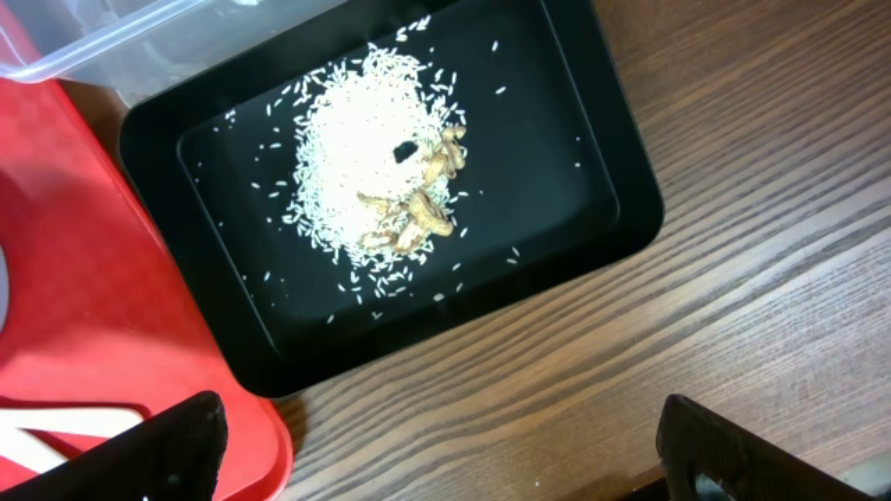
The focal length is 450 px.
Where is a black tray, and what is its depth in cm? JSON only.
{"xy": [577, 215], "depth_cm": 28.8}
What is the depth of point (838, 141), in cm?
28.0
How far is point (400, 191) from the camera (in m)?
0.279
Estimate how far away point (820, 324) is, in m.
0.298
